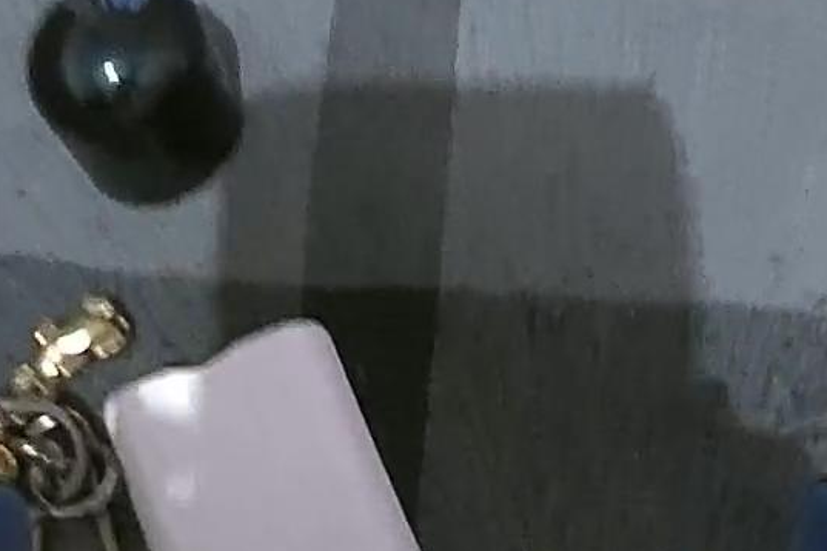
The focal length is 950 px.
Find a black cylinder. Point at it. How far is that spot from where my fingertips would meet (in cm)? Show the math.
Where the fingertips would meet: pixel (424, 474), depth ≈ 12.9 cm
Black cylinder: pixel (130, 83), depth ≈ 16.8 cm
Forward = object depth − fingertip depth = 16.8 − 12.9 = 3.9 cm
Right of the fingertips ≈ -5.4 cm
Down from the fingertips ≈ -6.0 cm
Total distance = √(forward² + right² + down²) = √(3.9² + (-5.4)² + (-6.0)²) = 9.0 cm
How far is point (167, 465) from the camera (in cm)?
16.2
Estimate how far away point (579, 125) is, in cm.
19.5
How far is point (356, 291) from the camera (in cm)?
18.2
